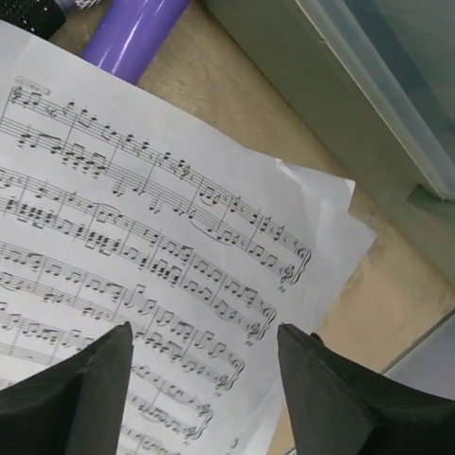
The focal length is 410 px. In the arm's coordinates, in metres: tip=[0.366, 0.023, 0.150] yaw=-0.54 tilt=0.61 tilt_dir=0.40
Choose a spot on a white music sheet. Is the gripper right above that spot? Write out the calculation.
White music sheet: at (113, 220)
Spot straight below the gripper: (139, 258)
Offset right in the picture ≈ -0.012 m
Offset up in the picture ≈ 0.022 m
Picture right, in the arm's axes = (cos(yaw), sin(yaw)) = (cos(-0.54), sin(-0.54)) = (0.858, -0.514)
Picture up, in the arm's axes = (-sin(yaw), cos(yaw)) = (0.514, 0.858)
Move = offset right * picture right + offset up * picture up = -0.012 * (0.858, -0.514) + 0.022 * (0.514, 0.858) = (0.001, 0.025) m
New position = tip + move = (0.366, 0.023) + (0.001, 0.025) = (0.367, 0.048) m
Length of the move = sqrt(0.001^2 + 0.025^2) = 0.025 m
Lined up (within 0.02 m)? 0.025 >= 0.02, so no
